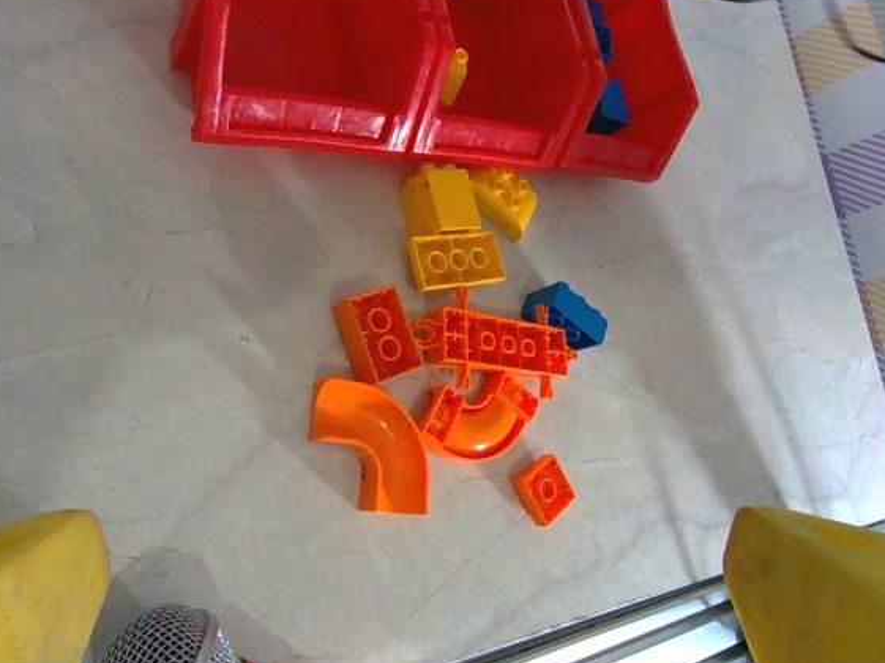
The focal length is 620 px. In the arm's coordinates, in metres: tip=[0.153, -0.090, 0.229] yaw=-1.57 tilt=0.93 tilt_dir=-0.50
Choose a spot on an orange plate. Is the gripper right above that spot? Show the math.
Orange plate: at (500, 341)
Spot straight below the gripper: (139, 527)
Offset right in the picture ≈ 0.185 m
Offset up in the picture ≈ 0.103 m
Picture right, in the arm's axes = (cos(yaw), sin(yaw)) = (cos(-1.57), sin(-1.57)) = (0.001, -1.000)
Picture up, in the arm's axes = (-sin(yaw), cos(yaw)) = (1.000, 0.001)
Move = offset right × picture right + offset up × picture up = 0.185 × (0.001, -1.000) + 0.103 × (1.000, 0.001) = (0.103, -0.185) m
Target = tip + move = (0.153, -0.090) + (0.103, -0.185) = (0.256, -0.275) m
Distance to move = √(0.103² + (-0.185)²) = 0.212 m
Lined up (within 0.02 m)? 0.212 ≥ 0.02, so no
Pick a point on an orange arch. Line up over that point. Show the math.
Orange arch: at (374, 441)
Spot straight below the gripper: (139, 527)
Offset right in the picture ≈ 0.107 m
Offset up in the picture ≈ 0.042 m
Picture right, in the arm's axes = (cos(yaw), sin(yaw)) = (cos(-1.57), sin(-1.57)) = (0.001, -1.000)
Picture up, in the arm's axes = (-sin(yaw), cos(yaw)) = (1.000, 0.001)
Move = offset right × picture right + offset up × picture up = 0.107 × (0.001, -1.000) + 0.042 × (1.000, 0.001) = (0.042, -0.107) m
Target = tip + move = (0.153, -0.090) + (0.042, -0.107) = (0.195, -0.197) m
Distance to move = √(0.042² + (-0.107)²) = 0.115 m
Lined up before moving (within 0.02 m)? 0.115 ≥ 0.02, so no
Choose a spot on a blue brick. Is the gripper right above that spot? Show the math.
Blue brick: at (567, 314)
Spot straight below the gripper: (139, 527)
Offset right in the picture ≈ 0.236 m
Offset up in the picture ≈ 0.127 m
Picture right, in the arm's axes = (cos(yaw), sin(yaw)) = (cos(-1.57), sin(-1.57)) = (0.001, -1.000)
Picture up, in the arm's axes = (-sin(yaw), cos(yaw)) = (1.000, 0.001)
Move = offset right × picture right + offset up × picture up = 0.236 × (0.001, -1.000) + 0.127 × (1.000, 0.001) = (0.127, -0.236) m
Target = tip + move = (0.153, -0.090) + (0.127, -0.236) = (0.280, -0.326) m
Distance to move = √(0.127² + (-0.236)²) = 0.268 m
Lined up (within 0.02 m)? 0.268 ≥ 0.02, so no
